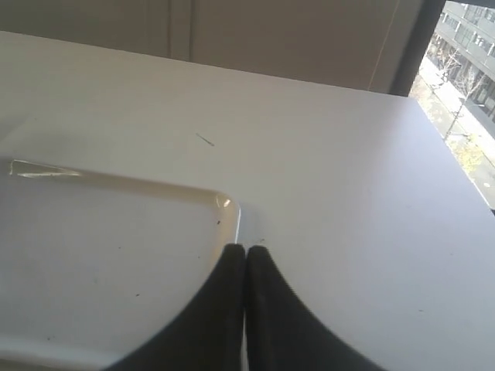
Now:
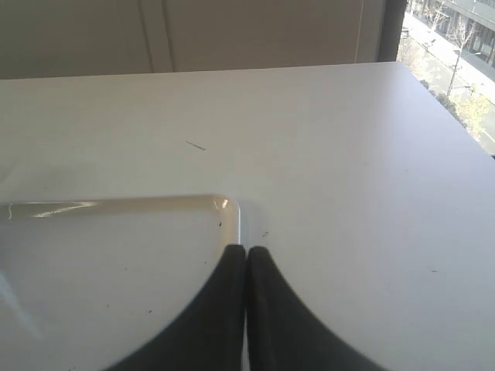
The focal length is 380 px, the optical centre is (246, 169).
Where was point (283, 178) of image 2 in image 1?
[286, 189]
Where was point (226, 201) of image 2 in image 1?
[228, 200]
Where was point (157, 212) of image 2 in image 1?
[157, 197]
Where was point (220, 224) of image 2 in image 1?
[218, 222]
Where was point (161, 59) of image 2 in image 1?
[180, 46]
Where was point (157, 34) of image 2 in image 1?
[181, 21]
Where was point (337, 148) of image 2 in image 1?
[343, 169]
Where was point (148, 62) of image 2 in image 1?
[167, 47]
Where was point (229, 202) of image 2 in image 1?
[231, 202]
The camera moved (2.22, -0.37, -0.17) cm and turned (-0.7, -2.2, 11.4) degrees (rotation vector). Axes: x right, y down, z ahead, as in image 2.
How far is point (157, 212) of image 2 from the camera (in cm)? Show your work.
Match in image 1: (157, 197)
Lens distortion: small
With the camera's turn undone = (157, 197) rotated by (0.7, 2.2, -11.4) degrees = (179, 208)
Parallax in x = 179 - 157 = 22 px
Pixels from centre = 179 - 246 = -67 px
Depth = (focal length * move right - pixels from centre * move ahead) / parallax = (380 * 2.22 - (-67) * (-0.17)) / 22 = (843.6 - 11.39) / 22 = 832.21 / 22 = 37.8 cm
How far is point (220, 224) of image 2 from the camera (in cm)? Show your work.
Match in image 1: (218, 222)
Lens distortion: small
With the camera's turn undone = (218, 222) rotated by (0.7, 2.2, -11.4) degrees = (243, 220)
Parallax in x = 243 - 220 = 23 px
Pixels from centre = 243 - 246 = -3 px
Depth = (focal length * move right - pixels from centre * move ahead) / parallax = (380 * 2.22 - (-3) * (-0.17)) / 23 = (843.6 - 0.51) / 23 = 843.09 / 23 = 36.7 cm
